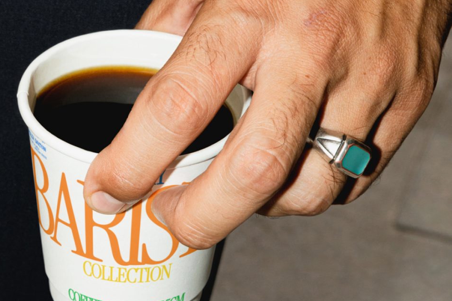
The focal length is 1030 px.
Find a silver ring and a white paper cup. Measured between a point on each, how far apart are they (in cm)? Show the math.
Silver ring: pixel (342, 151), depth ≈ 33.6 cm
White paper cup: pixel (130, 241), depth ≈ 34.2 cm
Difference in the image plane ≈ 7.6 cm
Depth difference = 34.2 - 33.6 = 0.6 cm
Total distance = sqrt(difference in the image plane^2 + depth difference^2) = sqrt(7.6^2 + 0.6^2) = 7.6 cm
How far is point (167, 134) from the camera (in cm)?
31.0
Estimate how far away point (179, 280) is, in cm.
36.2
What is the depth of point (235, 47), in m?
0.314
